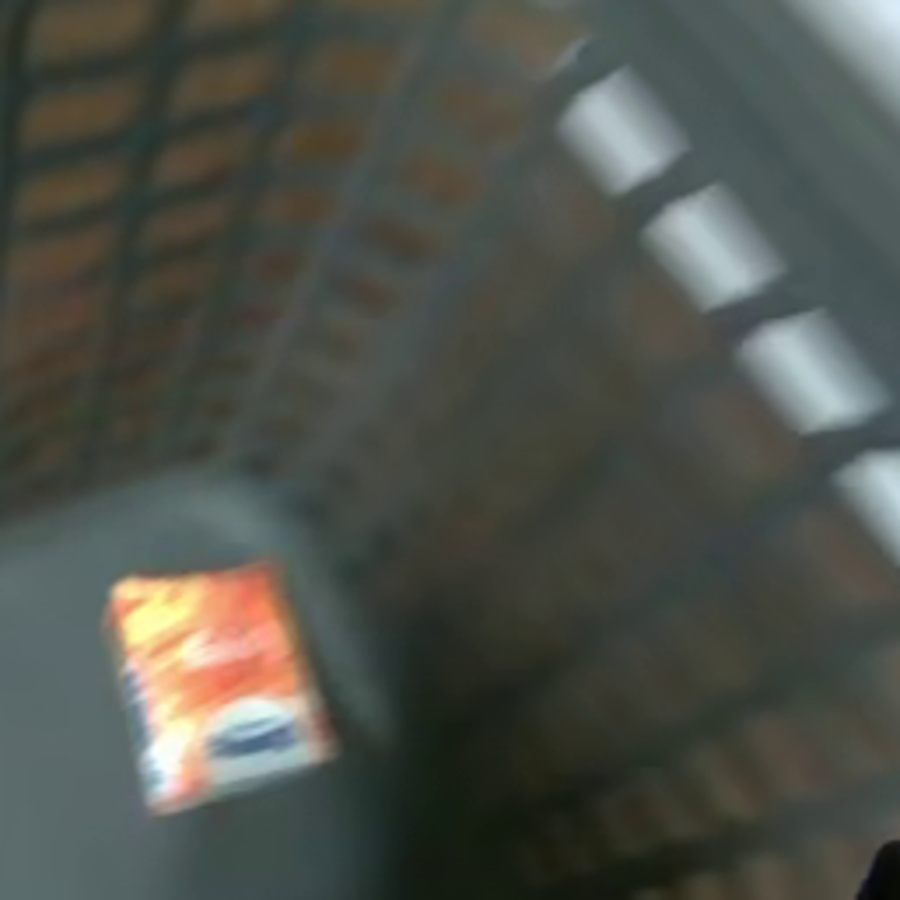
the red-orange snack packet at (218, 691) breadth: 58 mm
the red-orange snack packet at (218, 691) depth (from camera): 363 mm
